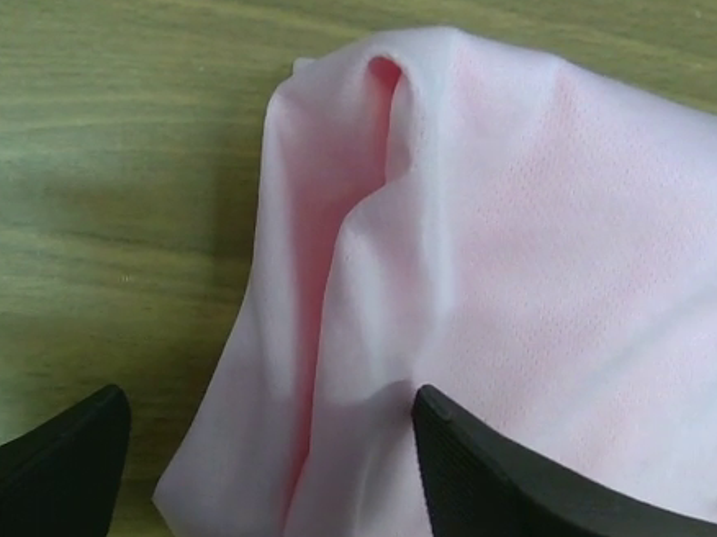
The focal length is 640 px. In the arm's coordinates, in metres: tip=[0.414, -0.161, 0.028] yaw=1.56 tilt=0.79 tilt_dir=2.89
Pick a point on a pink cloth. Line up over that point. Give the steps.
Pink cloth: pixel (524, 234)
Spot straight below the gripper: (266, 401)
Offset right in the picture ~ 0.055 m
Offset up in the picture ~ 0.039 m
Picture right, in the arm's axes = (cos(yaw), sin(yaw)) = (cos(1.56), sin(1.56)) = (0.011, 1.000)
Picture up, in the arm's axes = (-sin(yaw), cos(yaw)) = (-1.000, 0.011)
Move = offset right * picture right + offset up * picture up = 0.055 * (0.011, 1.000) + 0.039 * (-1.000, 0.011) = (-0.038, 0.055) m
Goal = tip + move = (0.414, -0.161) + (-0.038, 0.055) = (0.376, -0.106) m
Distance to move = sqrt((-0.038)**2 + 0.055**2) = 0.067 m
Lined up already (within 0.02 m)? 0.067 >= 0.02, so no
